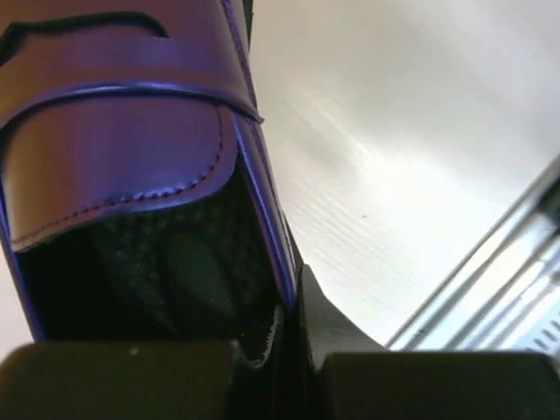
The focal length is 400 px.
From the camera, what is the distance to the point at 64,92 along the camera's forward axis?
0.284ft

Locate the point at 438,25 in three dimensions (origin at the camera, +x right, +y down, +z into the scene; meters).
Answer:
(0.119, -0.137, 0.294)

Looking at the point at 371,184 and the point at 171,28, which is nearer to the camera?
the point at 171,28

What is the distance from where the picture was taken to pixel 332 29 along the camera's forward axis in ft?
0.954

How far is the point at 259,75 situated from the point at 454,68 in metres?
0.148

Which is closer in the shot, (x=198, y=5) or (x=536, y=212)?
(x=198, y=5)

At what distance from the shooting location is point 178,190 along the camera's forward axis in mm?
86

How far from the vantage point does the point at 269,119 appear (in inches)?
11.77

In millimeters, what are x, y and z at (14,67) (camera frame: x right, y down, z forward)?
(-60, -32, 92)

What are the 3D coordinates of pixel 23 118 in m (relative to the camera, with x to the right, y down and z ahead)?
(-0.057, -0.020, 0.090)

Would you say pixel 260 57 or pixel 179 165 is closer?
pixel 179 165

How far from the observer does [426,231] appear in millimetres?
322

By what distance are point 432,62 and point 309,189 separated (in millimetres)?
134

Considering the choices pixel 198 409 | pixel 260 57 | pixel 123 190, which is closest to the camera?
pixel 198 409

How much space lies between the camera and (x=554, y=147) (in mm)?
315

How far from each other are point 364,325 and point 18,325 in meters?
0.278

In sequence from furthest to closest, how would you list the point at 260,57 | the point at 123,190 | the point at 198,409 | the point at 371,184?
the point at 371,184
the point at 260,57
the point at 123,190
the point at 198,409

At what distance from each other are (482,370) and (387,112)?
29.3 centimetres

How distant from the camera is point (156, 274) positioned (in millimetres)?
143

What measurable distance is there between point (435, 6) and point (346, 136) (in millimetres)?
114

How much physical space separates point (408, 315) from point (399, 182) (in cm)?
11.5

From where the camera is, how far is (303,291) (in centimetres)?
11.2

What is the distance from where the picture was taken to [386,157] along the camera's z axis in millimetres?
309
